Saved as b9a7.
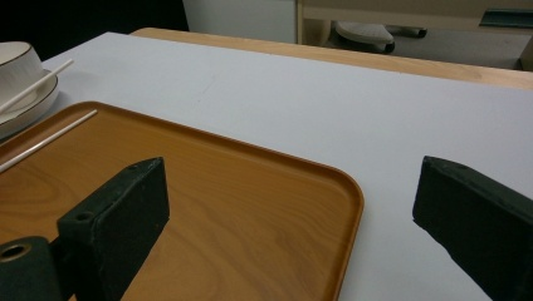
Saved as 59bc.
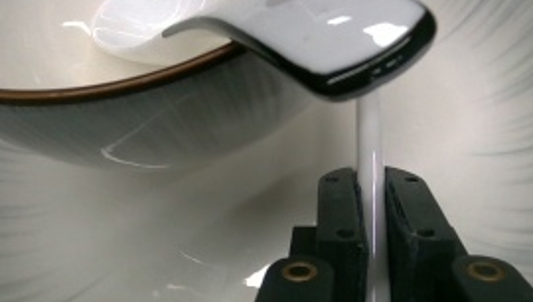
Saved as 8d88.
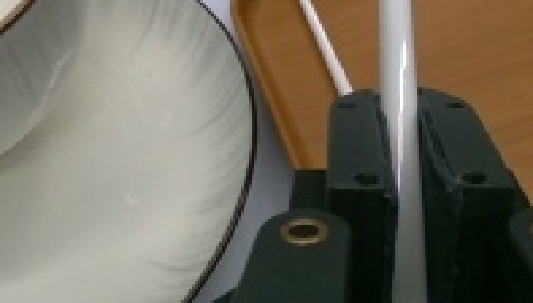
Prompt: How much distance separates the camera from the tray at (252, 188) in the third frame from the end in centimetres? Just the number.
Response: 24

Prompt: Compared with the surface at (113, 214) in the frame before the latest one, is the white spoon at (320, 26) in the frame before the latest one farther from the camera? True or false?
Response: False.

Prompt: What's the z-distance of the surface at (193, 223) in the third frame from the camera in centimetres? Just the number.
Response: 18

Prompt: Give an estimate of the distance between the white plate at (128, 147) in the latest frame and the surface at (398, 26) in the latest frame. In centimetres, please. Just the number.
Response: 11

